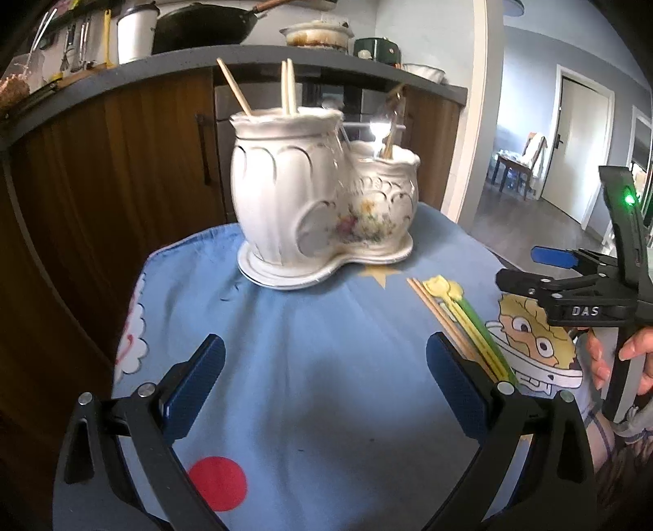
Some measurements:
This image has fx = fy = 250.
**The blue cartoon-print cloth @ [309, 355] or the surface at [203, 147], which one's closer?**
The blue cartoon-print cloth @ [309, 355].

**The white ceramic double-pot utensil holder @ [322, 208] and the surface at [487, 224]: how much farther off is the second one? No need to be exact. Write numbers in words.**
One thousand three hundred ninety-one millimetres.

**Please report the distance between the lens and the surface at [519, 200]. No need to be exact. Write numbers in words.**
Two thousand two hundred ten millimetres.

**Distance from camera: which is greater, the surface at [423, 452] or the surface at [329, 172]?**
The surface at [329, 172].

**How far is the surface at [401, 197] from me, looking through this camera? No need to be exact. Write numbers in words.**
Two hundred one millimetres.

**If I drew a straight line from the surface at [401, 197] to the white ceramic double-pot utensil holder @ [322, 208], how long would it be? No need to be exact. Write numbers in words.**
Seventy-four millimetres.

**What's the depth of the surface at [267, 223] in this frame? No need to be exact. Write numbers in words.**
One hundred seventy-five millimetres.

